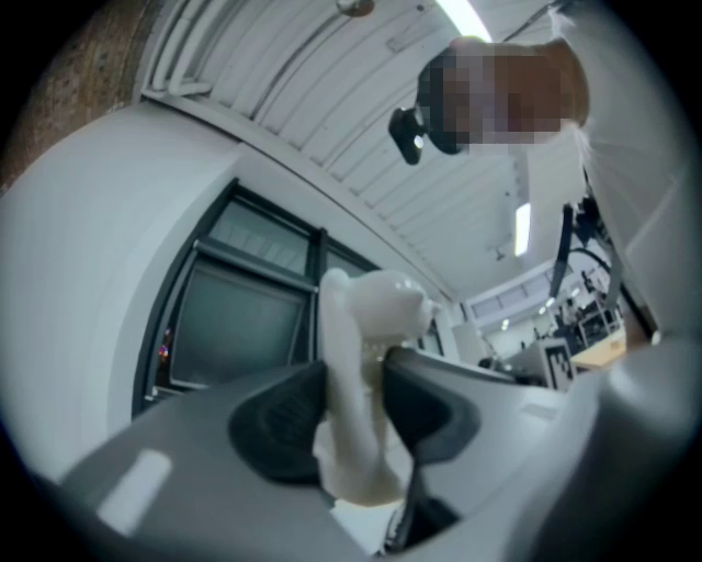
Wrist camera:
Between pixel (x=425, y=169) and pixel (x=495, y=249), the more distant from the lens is pixel (x=495, y=249).
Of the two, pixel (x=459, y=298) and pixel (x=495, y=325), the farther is pixel (x=495, y=325).
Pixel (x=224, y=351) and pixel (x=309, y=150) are 5.4 ft apart.
